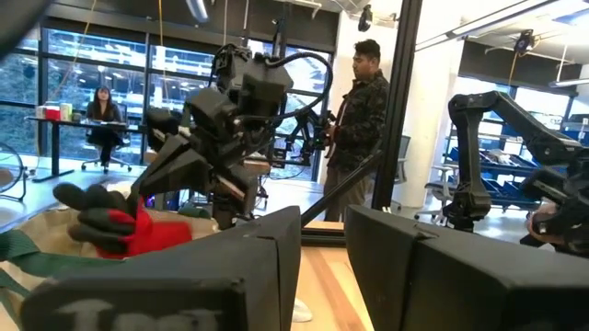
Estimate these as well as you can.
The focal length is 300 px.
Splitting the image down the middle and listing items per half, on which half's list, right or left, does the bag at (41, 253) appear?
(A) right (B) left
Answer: (B)
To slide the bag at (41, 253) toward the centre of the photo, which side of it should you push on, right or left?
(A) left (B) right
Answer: (A)
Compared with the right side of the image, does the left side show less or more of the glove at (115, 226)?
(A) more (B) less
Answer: (A)
